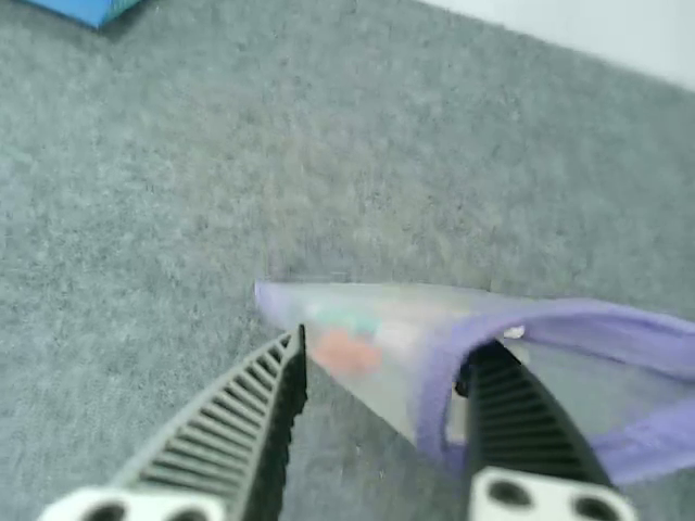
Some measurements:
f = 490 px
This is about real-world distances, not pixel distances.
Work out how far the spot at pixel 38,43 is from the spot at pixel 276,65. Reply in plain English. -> I get 18.5 cm.
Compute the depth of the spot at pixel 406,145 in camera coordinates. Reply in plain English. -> About 38.4 cm from the camera.
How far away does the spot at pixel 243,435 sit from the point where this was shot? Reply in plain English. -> The spot at pixel 243,435 sits about 9.2 cm away.
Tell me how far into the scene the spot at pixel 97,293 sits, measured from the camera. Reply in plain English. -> Roughly 30.9 cm from the viewpoint.
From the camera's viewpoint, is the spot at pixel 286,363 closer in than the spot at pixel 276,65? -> Yes.
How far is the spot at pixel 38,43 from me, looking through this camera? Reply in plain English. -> Estimated at 38.3 cm.
